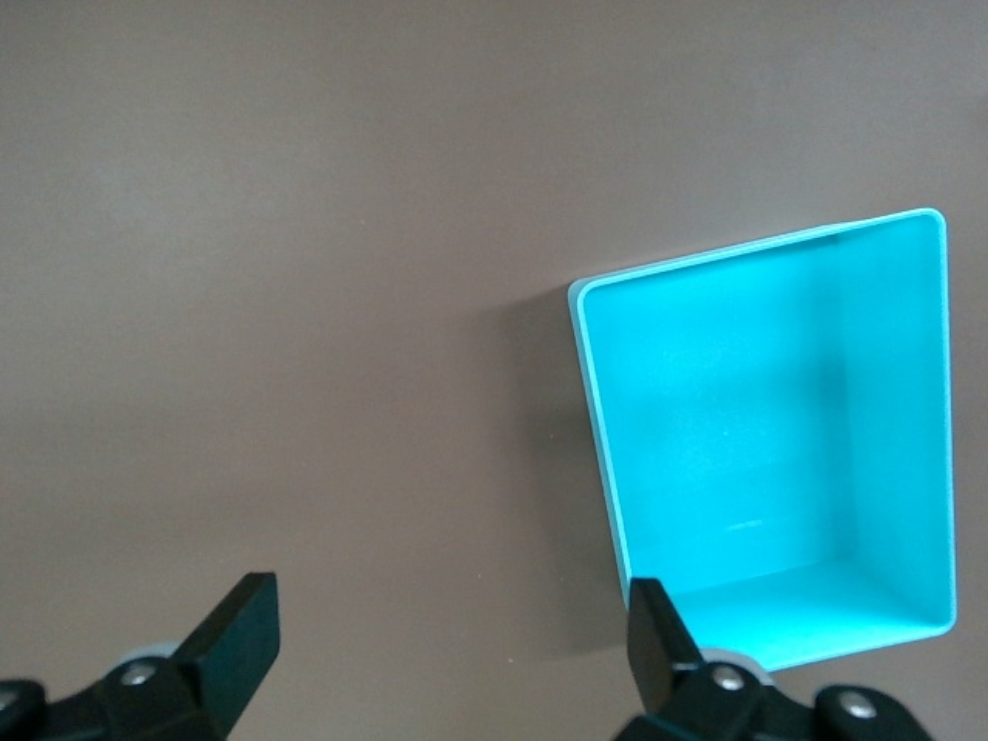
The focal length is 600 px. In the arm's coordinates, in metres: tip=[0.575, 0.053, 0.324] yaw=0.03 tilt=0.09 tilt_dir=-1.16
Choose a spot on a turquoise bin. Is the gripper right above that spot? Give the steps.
Turquoise bin: at (766, 377)
Going straight down, the gripper lands at: (465, 364)
Error right in the image ≈ 0.253 m
Error up in the image ≈ -0.018 m
Image right, in the arm's axes = (cos(yaw), sin(yaw)) = (cos(0.03), sin(0.03)) = (1.000, 0.030)
Image up, in the arm's axes = (-sin(yaw), cos(yaw)) = (-0.030, 1.000)
Move = error right · image right + error up · image up = 0.253 · (1.000, 0.030) + (-0.018) · (-0.030, 1.000) = (0.254, -0.010) m
Target = tip + move = (0.575, 0.053) + (0.254, -0.010) = (0.829, 0.043) m
Length of the move = √(0.254² + (-0.010)²) = 0.254 m
Lined up (within 0.02 m)? 0.254 ≥ 0.02, so no
